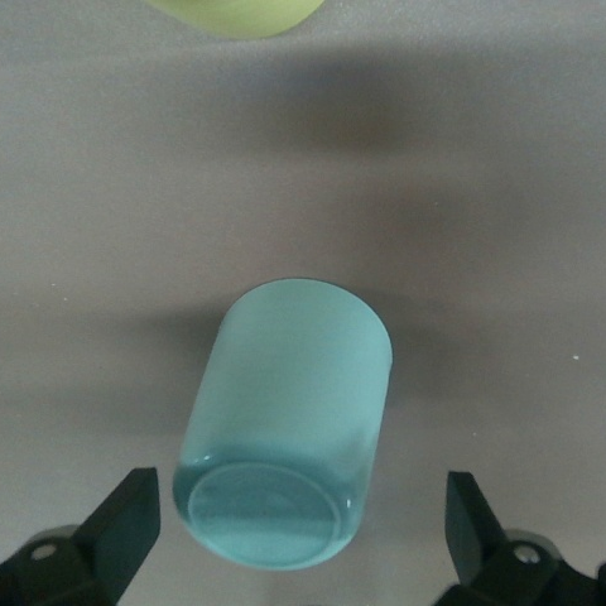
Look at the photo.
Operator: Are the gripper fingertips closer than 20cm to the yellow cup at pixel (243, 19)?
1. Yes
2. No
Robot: 1
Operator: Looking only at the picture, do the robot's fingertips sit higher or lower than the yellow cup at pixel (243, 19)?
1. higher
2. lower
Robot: 2
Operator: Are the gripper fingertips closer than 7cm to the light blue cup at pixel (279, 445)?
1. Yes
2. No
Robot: 1
